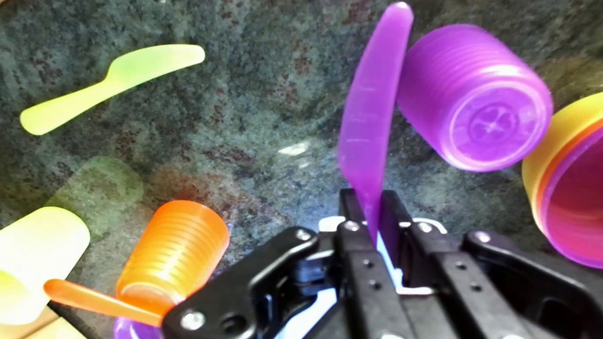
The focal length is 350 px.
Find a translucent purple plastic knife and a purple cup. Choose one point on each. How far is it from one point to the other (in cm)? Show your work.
Translucent purple plastic knife: pixel (371, 95), depth ~ 14.8 cm
Purple cup: pixel (474, 101), depth ~ 16.7 cm
Gap in the image plane ~ 5.3 cm
Depth gap = 16.7 - 14.8 = 1.9 cm
Straight-line distance = sqrt(gap in the image plane**2 + depth gap**2) = sqrt(5.3**2 + 1.9**2) = 5.6 cm
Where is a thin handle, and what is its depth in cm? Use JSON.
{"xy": [66, 292], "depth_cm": 25.7}
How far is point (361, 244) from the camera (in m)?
0.110
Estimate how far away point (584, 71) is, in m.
0.235
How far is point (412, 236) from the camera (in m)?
0.120
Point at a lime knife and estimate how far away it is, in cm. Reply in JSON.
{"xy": [151, 61], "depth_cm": 25.8}
